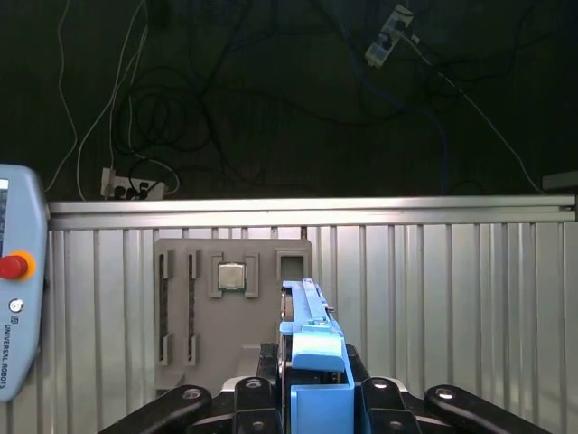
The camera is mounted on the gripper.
Which has the larger distance to the camera, the red button located at column 14, row 268 or pixel column 26, row 99?
=> pixel column 26, row 99
Which has the larger distance to the camera, the disk located at column 310, row 348 or the grey fixture plate located at column 233, row 306?
=> the grey fixture plate
Which has the larger distance to the camera, pixel column 359, row 415 or pixel column 542, row 199?
=> pixel column 542, row 199
Which has the larger distance to the camera, pixel column 381, row 155 or pixel column 438, row 356?
=> pixel column 381, row 155
